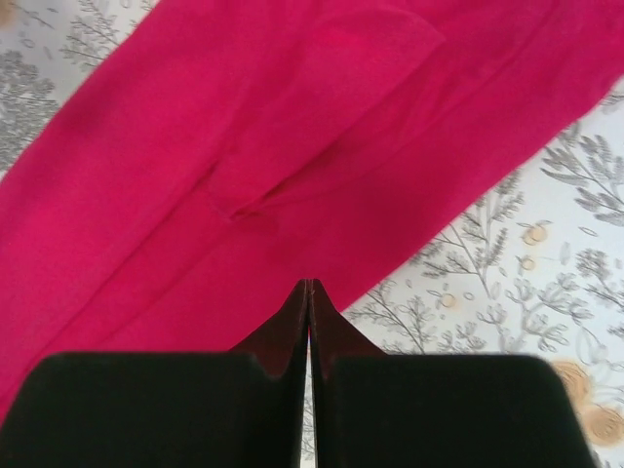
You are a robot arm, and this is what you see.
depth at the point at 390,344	26 cm.
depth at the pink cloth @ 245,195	24 cm.
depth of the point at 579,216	23 cm.
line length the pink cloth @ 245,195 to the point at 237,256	4 cm.
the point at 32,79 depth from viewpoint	26 cm.
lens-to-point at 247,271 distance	26 cm.
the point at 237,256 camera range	26 cm.
